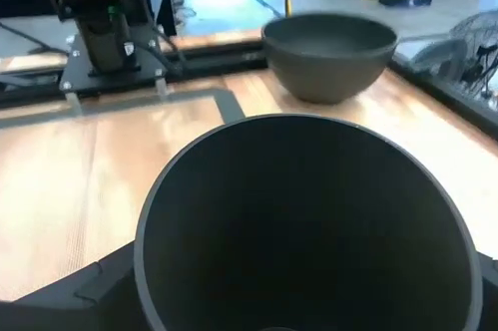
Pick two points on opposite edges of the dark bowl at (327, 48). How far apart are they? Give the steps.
Actual size ~ 12.6 cm
Edge pixels: (266, 58), (390, 58)
Size in the image = 390 - 266 = 124 px
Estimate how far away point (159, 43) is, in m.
0.471
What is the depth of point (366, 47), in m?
0.395
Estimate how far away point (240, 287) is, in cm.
14.4
